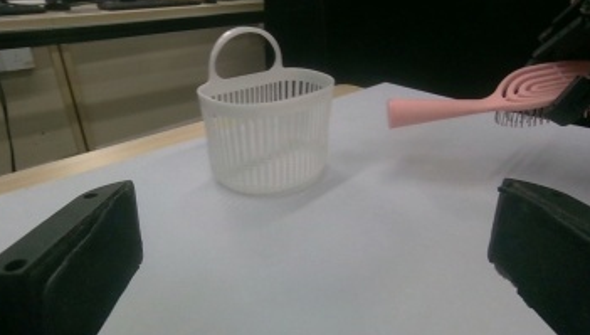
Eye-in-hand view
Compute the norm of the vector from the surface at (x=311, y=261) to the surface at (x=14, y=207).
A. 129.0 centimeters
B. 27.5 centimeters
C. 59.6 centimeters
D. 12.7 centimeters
B. 27.5 centimeters
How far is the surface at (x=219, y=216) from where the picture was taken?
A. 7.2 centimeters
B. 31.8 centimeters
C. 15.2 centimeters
B. 31.8 centimeters
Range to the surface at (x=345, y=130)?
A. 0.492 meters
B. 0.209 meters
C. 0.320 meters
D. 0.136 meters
A. 0.492 meters
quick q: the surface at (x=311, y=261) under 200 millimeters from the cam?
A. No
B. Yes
A. No
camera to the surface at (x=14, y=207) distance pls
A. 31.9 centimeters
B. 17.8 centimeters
A. 31.9 centimeters
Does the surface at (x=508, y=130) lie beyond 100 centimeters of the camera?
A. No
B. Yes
A. No
